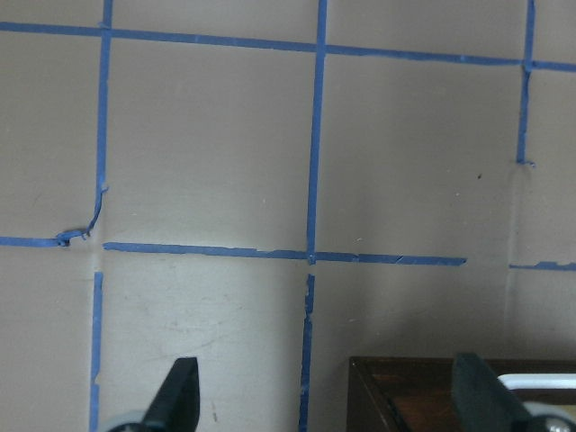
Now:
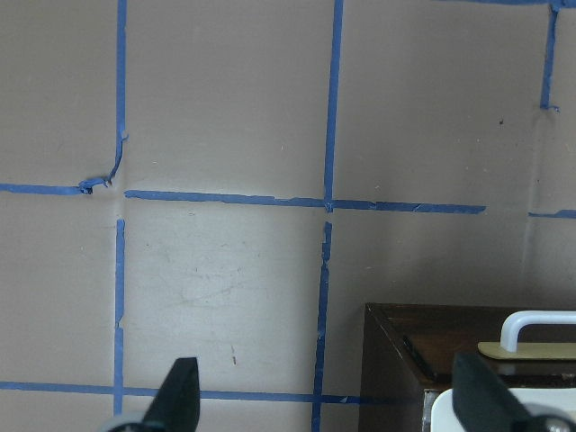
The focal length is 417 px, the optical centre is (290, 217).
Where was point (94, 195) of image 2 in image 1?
[72, 248]
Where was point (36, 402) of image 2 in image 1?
out of view
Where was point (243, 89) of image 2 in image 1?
[226, 142]
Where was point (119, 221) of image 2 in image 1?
[97, 274]
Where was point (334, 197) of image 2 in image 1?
[316, 249]
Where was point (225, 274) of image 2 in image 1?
[206, 327]
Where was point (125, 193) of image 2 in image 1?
[104, 245]
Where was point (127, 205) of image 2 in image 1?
[105, 258]
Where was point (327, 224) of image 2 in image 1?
[309, 276]
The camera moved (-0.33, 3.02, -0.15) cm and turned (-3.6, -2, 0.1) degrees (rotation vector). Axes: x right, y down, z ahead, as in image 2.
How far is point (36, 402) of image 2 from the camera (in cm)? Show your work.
In image 1: out of view, so can't triangulate
Depth: about 50.5 cm
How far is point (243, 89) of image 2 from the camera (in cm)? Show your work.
In image 1: (226, 142)
Lens distortion: small
Corrected for the turn = (226, 142) rotated by (3.6, 2, -0.1) degrees = (240, 115)
Disparity in y = 115 - 89 = 26 px
Pixels from centre = 115 - 217 = -102 px
Depth = (focal length * move down - pixels from centre * move ahead) / disparity = (417 * 3.02 - (-102) * (-0.15)) / 26 = (1259.34 - 15.3) / 26 = 1244.04 / 26 = 47.8 cm
